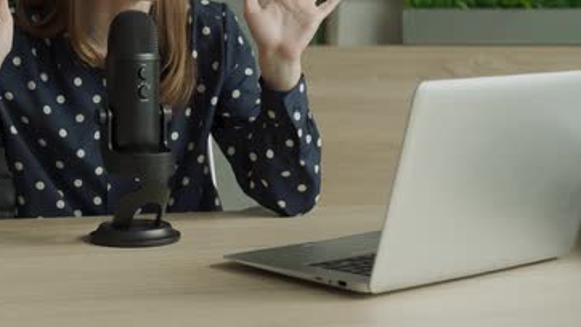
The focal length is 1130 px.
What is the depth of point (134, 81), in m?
1.399
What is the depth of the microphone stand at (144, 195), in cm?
140.5
